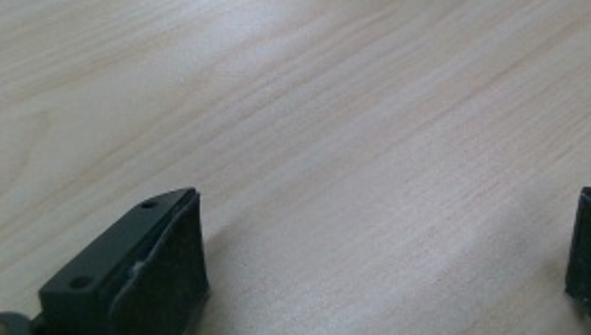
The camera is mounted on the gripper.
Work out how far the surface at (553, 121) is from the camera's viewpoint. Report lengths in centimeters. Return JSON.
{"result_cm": 11.8}
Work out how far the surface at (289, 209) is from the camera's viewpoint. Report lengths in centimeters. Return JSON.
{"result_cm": 11.3}
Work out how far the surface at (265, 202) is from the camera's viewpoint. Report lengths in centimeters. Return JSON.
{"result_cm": 11.4}
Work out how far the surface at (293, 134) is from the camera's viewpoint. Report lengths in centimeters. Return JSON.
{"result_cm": 12.4}
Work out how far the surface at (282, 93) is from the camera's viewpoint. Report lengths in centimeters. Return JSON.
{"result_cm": 13.0}
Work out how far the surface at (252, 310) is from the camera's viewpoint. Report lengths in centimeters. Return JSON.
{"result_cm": 10.1}
